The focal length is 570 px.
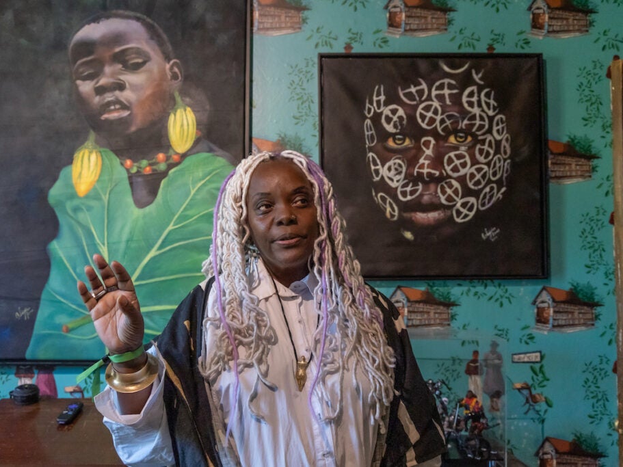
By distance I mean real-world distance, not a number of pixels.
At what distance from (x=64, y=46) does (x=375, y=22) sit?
1.10 m

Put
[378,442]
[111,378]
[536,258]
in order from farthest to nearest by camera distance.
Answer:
[536,258], [378,442], [111,378]

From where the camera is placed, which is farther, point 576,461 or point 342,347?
point 576,461

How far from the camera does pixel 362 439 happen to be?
1122 millimetres

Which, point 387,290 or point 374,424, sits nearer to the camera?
point 374,424

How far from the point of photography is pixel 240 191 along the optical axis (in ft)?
4.04

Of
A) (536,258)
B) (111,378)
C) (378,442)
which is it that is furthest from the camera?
(536,258)

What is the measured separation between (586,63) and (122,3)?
1.67 metres

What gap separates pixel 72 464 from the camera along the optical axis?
1406mm

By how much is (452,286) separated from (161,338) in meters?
1.18

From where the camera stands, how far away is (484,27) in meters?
2.03

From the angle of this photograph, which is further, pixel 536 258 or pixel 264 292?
pixel 536 258

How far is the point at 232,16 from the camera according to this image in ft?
6.56

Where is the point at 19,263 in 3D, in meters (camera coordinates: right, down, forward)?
(-1.02, 0.11, 1.99)

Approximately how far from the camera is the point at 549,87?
2031 millimetres

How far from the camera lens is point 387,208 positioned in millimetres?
1990

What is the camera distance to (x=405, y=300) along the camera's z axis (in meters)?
2.00

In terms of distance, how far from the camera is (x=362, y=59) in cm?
200

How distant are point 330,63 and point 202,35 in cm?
46

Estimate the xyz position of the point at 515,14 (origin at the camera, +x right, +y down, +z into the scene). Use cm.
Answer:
(73, -79, 203)

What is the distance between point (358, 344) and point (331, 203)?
12.2 inches

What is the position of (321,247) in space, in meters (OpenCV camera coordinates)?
(0.02, 0.03, 1.22)

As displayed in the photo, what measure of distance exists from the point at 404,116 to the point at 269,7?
617 millimetres
